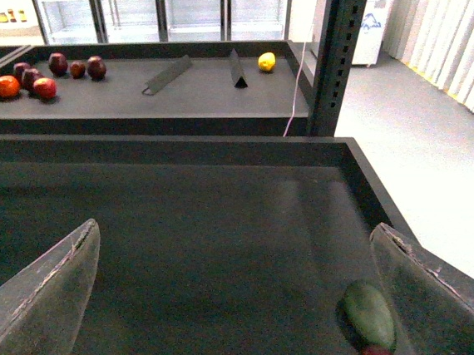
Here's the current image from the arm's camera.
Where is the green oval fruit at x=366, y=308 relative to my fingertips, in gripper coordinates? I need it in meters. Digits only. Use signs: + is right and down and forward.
(+0.204, +0.326, +0.207)
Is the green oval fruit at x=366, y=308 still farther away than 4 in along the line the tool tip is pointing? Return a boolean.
True
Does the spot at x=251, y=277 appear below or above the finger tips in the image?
Below
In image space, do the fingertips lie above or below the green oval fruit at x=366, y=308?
Above
